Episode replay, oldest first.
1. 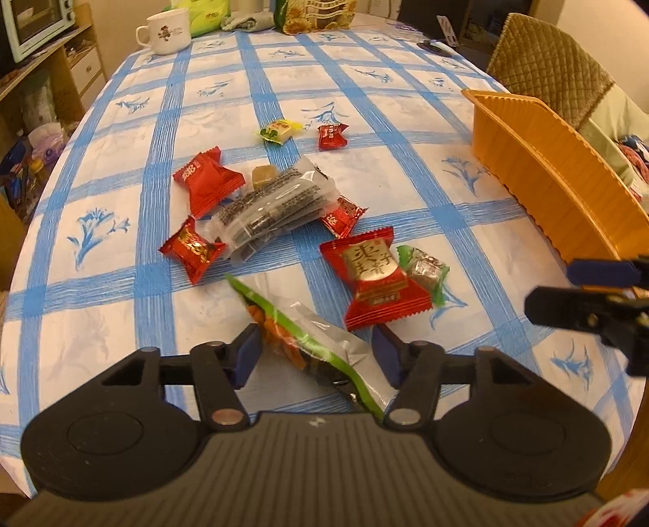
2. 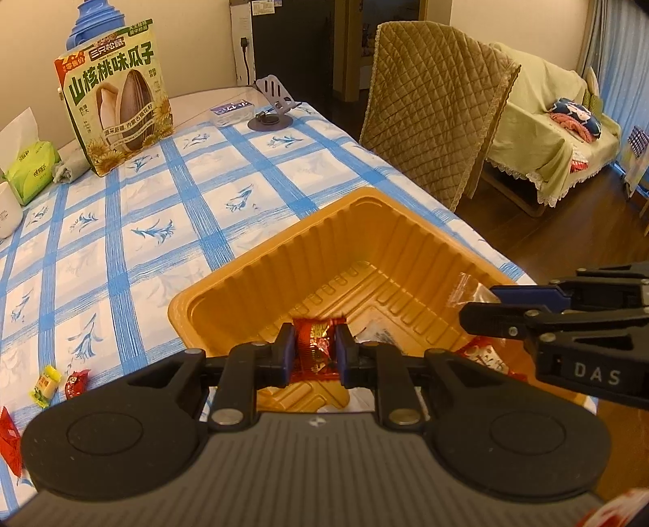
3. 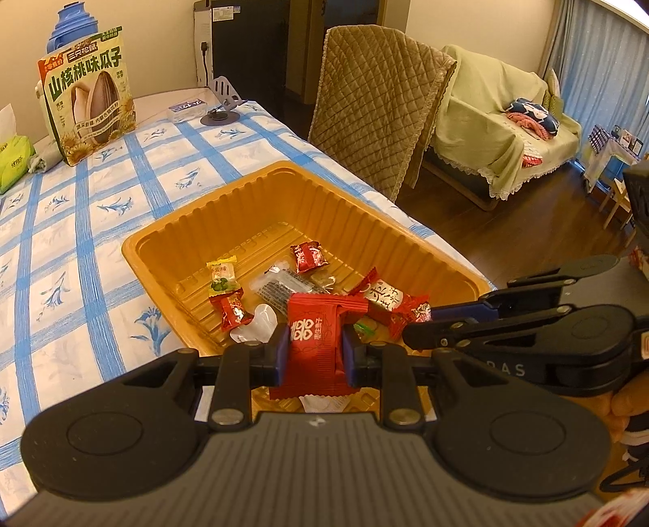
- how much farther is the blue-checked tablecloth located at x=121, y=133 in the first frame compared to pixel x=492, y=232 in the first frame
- 44 mm
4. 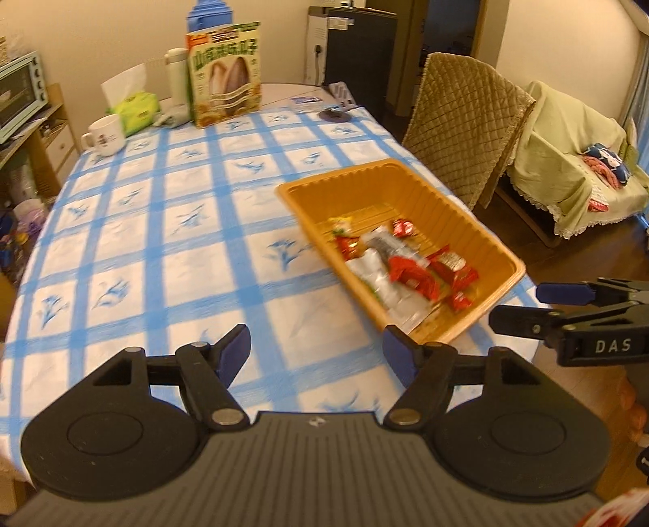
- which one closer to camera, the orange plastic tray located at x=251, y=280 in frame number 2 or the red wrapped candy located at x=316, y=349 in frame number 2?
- the red wrapped candy
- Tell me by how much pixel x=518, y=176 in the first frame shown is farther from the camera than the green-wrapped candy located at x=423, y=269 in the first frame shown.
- 53 mm
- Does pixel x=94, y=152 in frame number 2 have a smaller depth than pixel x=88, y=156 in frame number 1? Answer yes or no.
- no
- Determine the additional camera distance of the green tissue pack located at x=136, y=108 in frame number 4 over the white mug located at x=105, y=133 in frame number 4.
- 98 mm
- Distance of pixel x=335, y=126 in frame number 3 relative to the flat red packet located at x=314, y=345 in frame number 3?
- 926 mm
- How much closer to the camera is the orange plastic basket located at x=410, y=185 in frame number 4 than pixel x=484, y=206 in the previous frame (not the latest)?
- 1249 mm
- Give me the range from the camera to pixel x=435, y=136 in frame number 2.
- 736 mm
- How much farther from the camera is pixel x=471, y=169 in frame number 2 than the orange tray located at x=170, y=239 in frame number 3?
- 439 mm
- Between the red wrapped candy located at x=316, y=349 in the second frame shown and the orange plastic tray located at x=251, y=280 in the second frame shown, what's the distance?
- 107 mm
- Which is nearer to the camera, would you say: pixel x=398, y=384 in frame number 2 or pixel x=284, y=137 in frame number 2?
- pixel x=398, y=384 in frame number 2
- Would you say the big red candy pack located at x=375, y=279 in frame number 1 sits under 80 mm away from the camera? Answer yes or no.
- no
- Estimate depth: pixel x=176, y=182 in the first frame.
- 235 mm
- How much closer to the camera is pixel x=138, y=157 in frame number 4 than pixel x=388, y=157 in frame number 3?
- 277 mm
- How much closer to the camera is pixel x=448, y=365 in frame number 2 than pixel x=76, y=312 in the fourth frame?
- 216 mm
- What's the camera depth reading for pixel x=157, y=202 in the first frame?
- 222 mm
